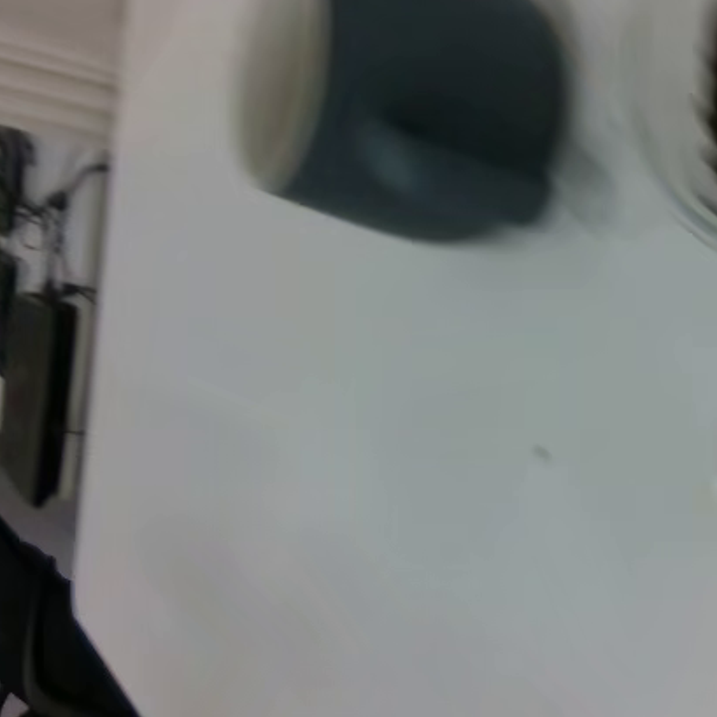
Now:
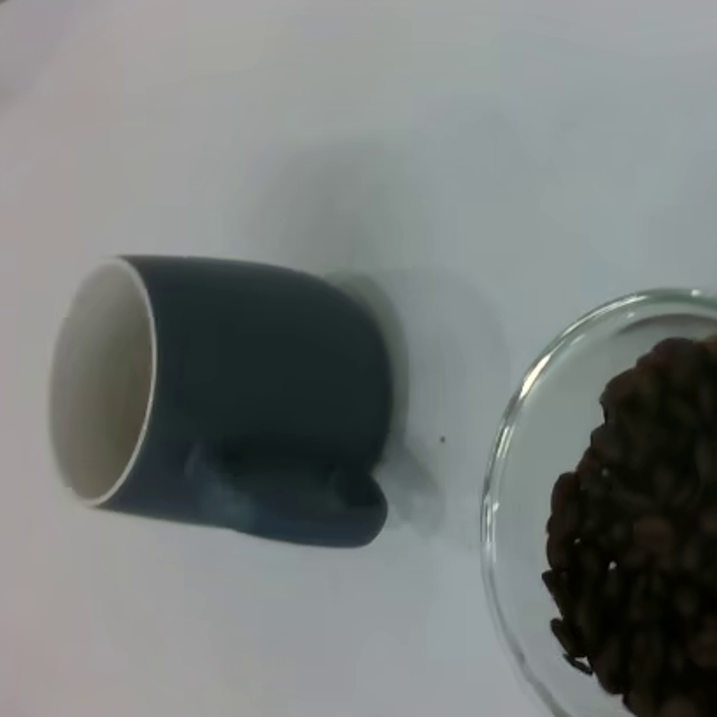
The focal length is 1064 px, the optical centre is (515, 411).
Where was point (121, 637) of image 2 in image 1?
[316, 397]
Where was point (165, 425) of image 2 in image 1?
[333, 79]
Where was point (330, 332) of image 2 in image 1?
[502, 17]
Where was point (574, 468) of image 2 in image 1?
out of view
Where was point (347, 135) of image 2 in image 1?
out of view
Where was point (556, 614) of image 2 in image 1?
[707, 151]
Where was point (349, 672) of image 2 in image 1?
[518, 384]
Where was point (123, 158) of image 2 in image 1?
out of view
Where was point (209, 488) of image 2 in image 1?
[375, 149]
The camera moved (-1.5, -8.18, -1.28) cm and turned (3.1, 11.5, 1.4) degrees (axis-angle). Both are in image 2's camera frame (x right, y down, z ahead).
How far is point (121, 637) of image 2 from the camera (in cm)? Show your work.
Same point in image 1: (316, 397)
Lens distortion: small
With the camera's turn undone = (316, 397) rotated by (-3.1, -11.5, -1.4) degrees = (83, 464)
Shift in y = 464 - 637 = -173 px
Pixels from centre = 464 - 411 = 53 px
Depth = (focal length × move down - pixels from centre × move ahead) / shift = (1064 × (-8.18) - 53 × (-1.28)) / (-173) = (-8703.52 - (-67.84)) / (-173) = -8635.68 / (-173) = 49.9 cm
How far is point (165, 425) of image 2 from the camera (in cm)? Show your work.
Same point in image 1: (333, 79)
Lens distortion: small
With the camera's turn undone = (333, 79) rotated by (-3.1, -11.5, -1.4) degrees = (99, 132)
Shift in y = 132 - 425 = -293 px
Pixels from centre = 132 - 411 = -279 px
Depth = (focal length × move down - pixels from centre × move ahead) / shift = (1064 × (-8.18) - (-279) × (-1.28)) / (-293) = (-8703.52 - 357.12) / (-293) = -9060.64 / (-293) = 30.9 cm
